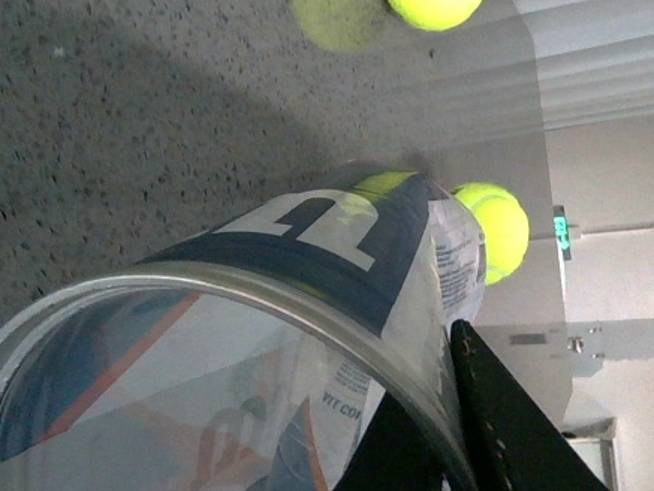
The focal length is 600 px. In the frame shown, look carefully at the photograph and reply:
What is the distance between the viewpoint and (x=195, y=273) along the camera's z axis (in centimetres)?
7.4

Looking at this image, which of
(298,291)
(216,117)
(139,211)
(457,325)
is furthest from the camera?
(216,117)

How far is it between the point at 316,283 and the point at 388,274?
21 mm

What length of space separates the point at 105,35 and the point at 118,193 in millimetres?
43

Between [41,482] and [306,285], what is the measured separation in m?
0.068

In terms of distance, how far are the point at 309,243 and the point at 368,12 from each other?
11.46 inches

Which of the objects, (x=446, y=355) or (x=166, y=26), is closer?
(x=446, y=355)

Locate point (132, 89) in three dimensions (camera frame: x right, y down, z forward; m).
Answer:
(-0.054, -0.044, 0.170)

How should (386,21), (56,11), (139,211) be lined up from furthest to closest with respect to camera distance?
1. (386,21)
2. (139,211)
3. (56,11)

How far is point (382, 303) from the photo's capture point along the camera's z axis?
8.4 cm

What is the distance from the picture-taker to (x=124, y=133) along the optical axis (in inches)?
6.54

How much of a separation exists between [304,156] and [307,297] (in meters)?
0.193

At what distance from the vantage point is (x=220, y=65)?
210 mm

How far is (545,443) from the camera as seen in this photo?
0.228 feet

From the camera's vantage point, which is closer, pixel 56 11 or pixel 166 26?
pixel 56 11

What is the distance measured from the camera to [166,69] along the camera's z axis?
184mm

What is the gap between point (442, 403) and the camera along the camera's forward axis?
75 millimetres

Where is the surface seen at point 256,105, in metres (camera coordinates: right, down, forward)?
(-0.026, -0.053, 0.229)

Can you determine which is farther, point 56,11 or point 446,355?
point 56,11

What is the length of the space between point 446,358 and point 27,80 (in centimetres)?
11.5

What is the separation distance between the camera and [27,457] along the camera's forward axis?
0.108 m

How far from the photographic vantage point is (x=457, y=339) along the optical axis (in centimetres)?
9.2

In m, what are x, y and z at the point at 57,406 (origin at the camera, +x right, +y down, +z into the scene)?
(-0.047, 0.028, 0.109)
